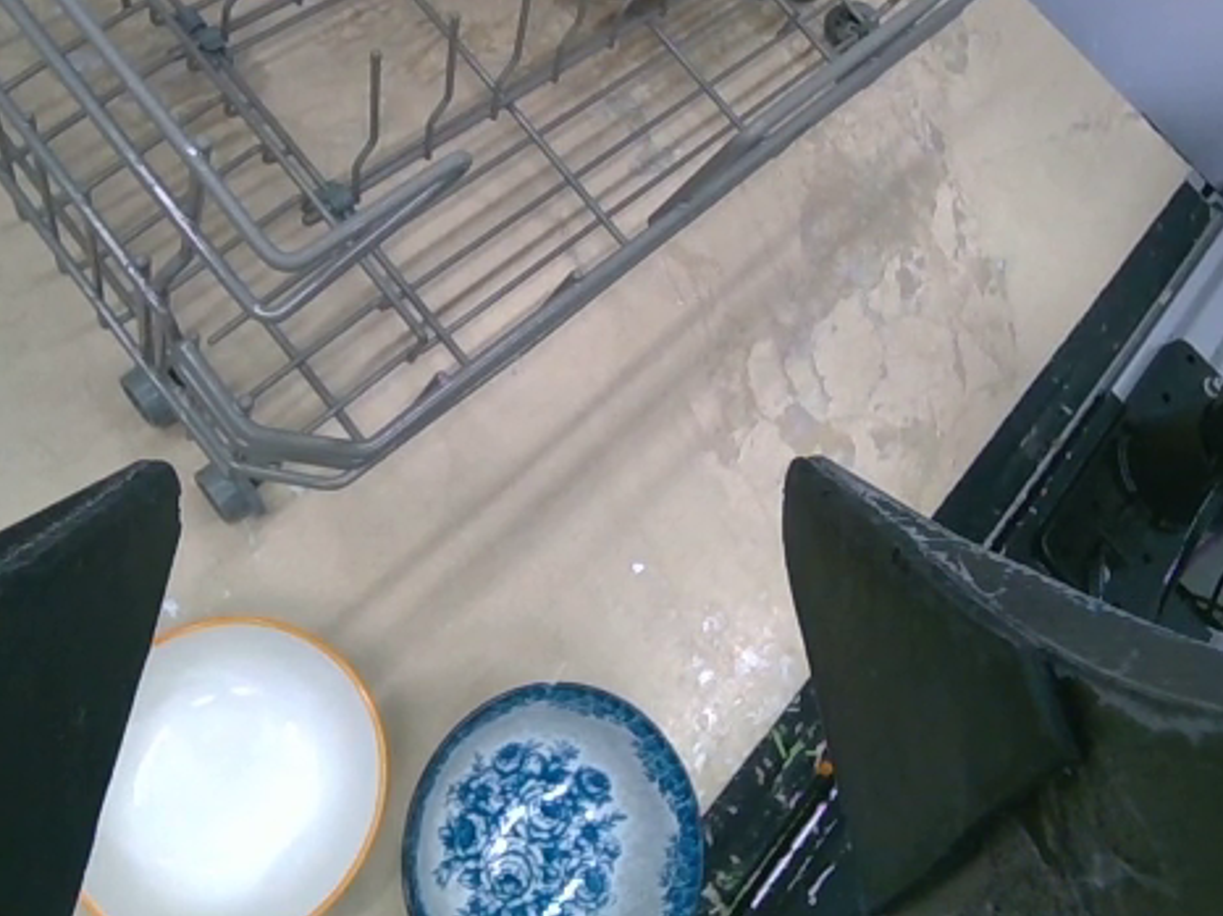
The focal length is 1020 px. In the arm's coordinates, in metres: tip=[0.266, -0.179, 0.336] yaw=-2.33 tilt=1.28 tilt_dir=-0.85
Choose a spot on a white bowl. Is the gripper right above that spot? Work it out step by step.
White bowl: pixel (240, 820)
Spot straight below the gripper: (306, 672)
Error right in the image ≈ -0.018 m
Error up in the image ≈ -0.052 m
Image right, in the arm's axes = (cos(yaw), sin(yaw)) = (cos(-2.33), sin(-2.33)) = (-0.688, -0.725)
Image up, in the arm's axes = (-sin(yaw), cos(yaw)) = (0.725, -0.688)
Move = error right × image right + error up × image up = -0.018 × (-0.688, -0.725) + (-0.052) × (0.725, -0.688) = (-0.025, 0.049) m
Goal = tip + move = (0.266, -0.179) + (-0.025, 0.049) = (0.241, -0.130) m
Distance to move = √((-0.025)² + 0.049²) = 0.055 m
Lined up (within 0.02 m)? 0.055 ≥ 0.02, so no
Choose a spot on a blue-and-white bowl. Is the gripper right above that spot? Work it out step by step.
Blue-and-white bowl: pixel (555, 807)
Spot straight below the gripper: (306, 672)
Error right in the image ≈ 0.110 m
Error up in the image ≈ -0.048 m
Image right, in the arm's axes = (cos(yaw), sin(yaw)) = (cos(-2.33), sin(-2.33)) = (-0.688, -0.725)
Image up, in the arm's axes = (-sin(yaw), cos(yaw)) = (0.725, -0.688)
Move = error right × image right + error up × image up = 0.110 × (-0.688, -0.725) + (-0.048) × (0.725, -0.688) = (-0.110, -0.047) m
Goal = tip + move = (0.266, -0.179) + (-0.110, -0.047) = (0.156, -0.226) m
Distance to move = √((-0.110)² + (-0.047)²) = 0.120 m
Lined up (within 0.02 m)? 0.120 ≥ 0.02, so no
